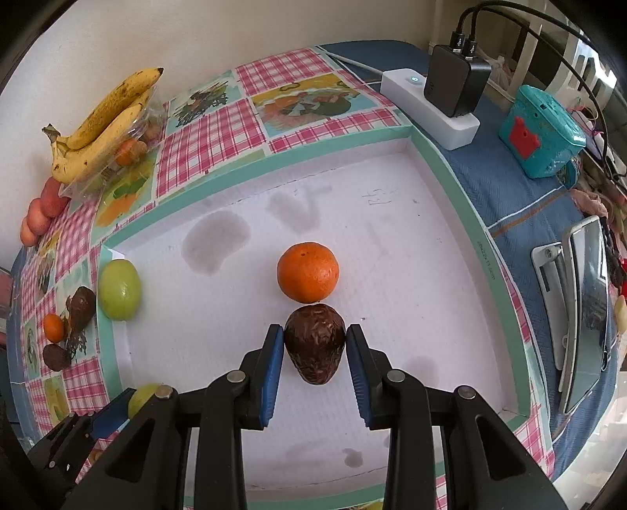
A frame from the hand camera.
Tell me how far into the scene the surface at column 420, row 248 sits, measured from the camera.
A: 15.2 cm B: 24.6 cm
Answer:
A
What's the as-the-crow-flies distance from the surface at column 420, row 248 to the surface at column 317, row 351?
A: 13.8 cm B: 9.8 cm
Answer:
B
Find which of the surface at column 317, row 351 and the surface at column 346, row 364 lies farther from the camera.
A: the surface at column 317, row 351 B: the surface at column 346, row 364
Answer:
B
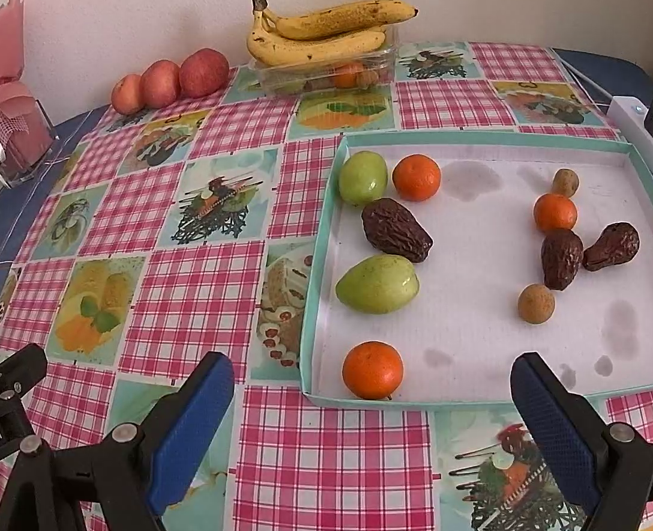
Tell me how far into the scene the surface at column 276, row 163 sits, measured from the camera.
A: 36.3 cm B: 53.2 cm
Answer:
A
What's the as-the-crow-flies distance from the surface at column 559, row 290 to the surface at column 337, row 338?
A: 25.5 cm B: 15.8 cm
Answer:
B
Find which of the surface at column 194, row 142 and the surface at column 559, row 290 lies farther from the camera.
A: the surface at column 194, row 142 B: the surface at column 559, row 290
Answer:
A
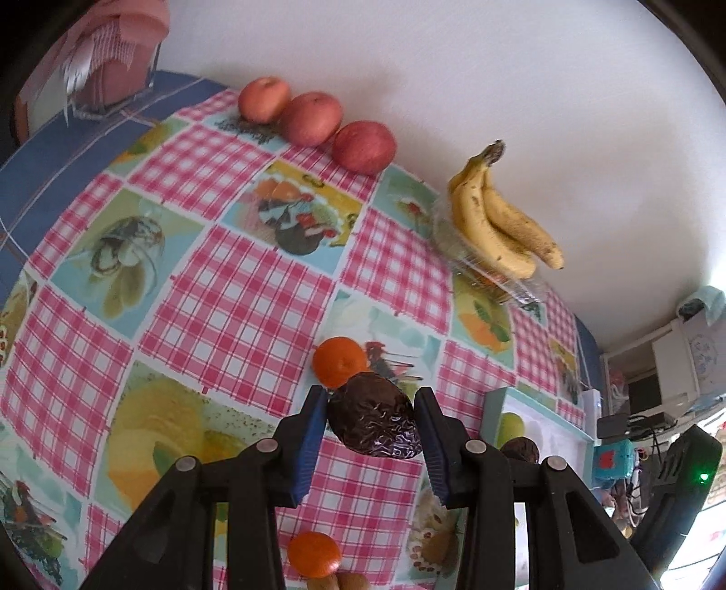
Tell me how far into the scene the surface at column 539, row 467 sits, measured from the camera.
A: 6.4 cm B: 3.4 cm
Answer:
A
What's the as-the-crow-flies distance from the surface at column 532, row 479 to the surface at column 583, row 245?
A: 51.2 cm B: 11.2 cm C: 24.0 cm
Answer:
A
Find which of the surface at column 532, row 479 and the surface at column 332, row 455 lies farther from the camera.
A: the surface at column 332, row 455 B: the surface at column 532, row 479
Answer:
A
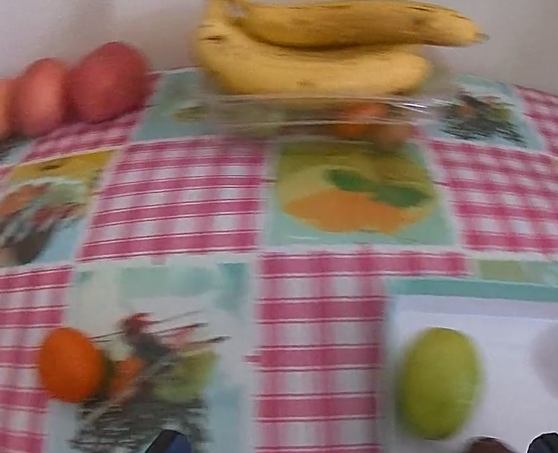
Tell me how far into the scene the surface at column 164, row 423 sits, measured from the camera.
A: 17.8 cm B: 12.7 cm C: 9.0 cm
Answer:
A
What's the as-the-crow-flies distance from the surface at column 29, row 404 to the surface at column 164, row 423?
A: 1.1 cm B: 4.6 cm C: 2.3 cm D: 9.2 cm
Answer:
D
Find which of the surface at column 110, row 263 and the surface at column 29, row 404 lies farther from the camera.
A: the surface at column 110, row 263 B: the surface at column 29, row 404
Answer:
A
